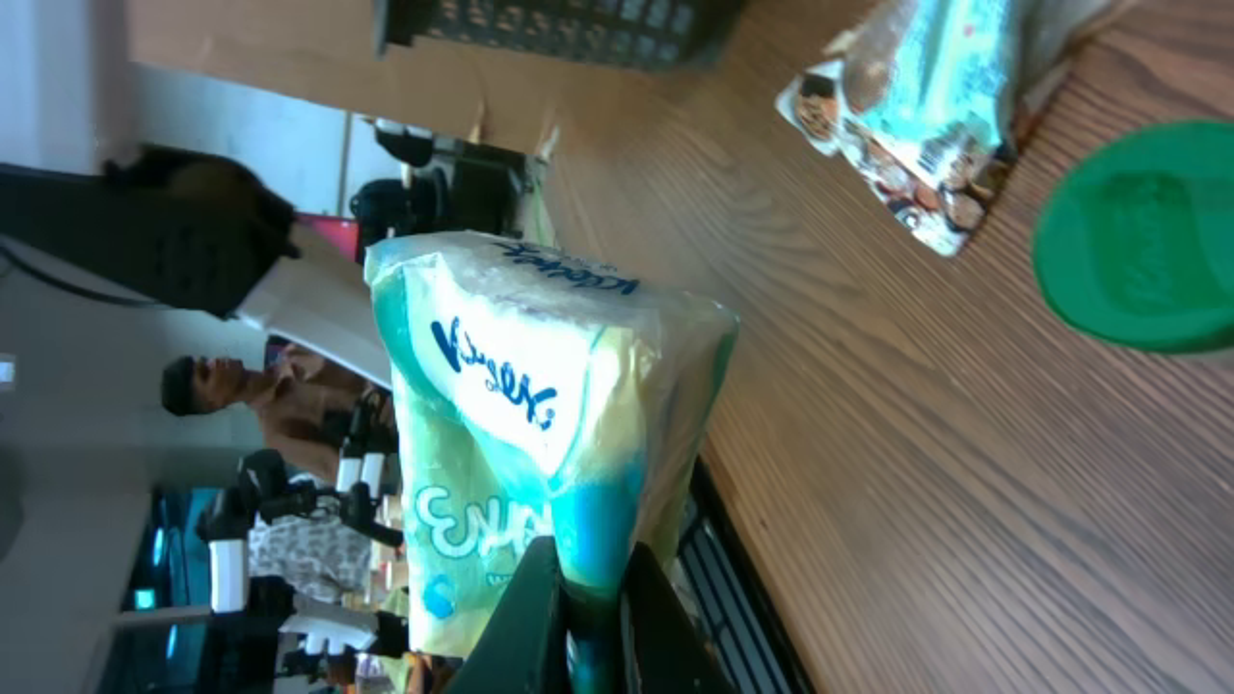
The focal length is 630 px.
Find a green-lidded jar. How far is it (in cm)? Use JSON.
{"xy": [1138, 230], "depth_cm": 18.0}
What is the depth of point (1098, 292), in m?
0.19
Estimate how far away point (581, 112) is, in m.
0.86
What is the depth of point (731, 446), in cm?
48.5
